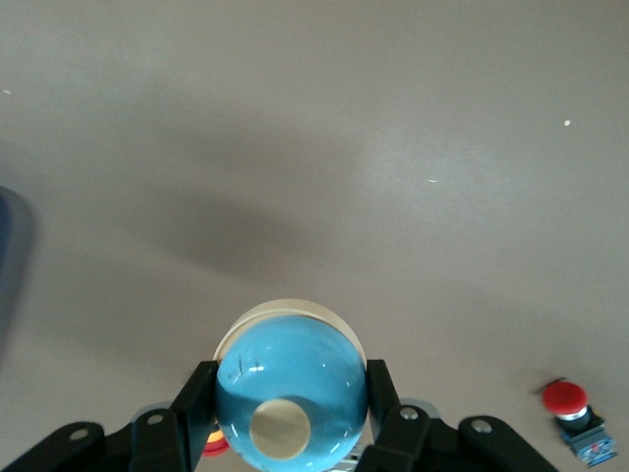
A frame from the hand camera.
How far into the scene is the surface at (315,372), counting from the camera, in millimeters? I'd estimate 129 millimeters.
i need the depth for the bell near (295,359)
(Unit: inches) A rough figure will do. Maybe 5 inches.
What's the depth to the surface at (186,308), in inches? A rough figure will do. Roughly 15 inches.
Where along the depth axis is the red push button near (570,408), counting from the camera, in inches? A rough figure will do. The red push button near (570,408) sits about 14 inches away.
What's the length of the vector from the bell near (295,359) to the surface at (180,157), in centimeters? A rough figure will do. About 28 centimeters apart.
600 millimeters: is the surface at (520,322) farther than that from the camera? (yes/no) No
